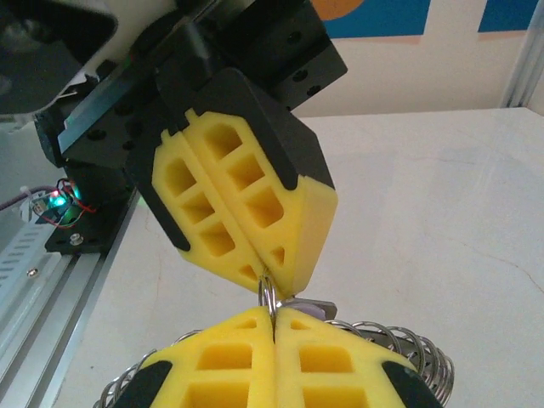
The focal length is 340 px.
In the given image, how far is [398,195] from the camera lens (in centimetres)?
43.3

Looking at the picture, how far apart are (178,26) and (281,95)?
0.165ft

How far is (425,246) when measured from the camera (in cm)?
35.6

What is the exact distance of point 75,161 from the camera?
0.369m

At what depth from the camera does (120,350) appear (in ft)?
0.874

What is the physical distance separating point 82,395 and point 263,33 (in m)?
0.269

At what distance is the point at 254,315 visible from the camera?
84 mm

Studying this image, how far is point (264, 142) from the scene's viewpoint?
3.67 inches

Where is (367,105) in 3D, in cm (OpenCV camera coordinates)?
(20.5, -20.7, 70.1)

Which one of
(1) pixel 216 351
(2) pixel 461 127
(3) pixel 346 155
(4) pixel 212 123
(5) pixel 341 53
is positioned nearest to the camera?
(1) pixel 216 351

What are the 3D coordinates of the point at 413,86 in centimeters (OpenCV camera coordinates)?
(29.5, -24.3, 68.4)

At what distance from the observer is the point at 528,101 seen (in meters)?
0.690

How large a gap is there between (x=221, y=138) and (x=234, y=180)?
0.044ft

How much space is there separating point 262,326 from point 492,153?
0.568 m

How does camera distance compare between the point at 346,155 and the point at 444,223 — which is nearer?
the point at 444,223

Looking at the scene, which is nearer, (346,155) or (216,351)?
(216,351)

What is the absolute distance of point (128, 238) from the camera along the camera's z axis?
14.78 inches
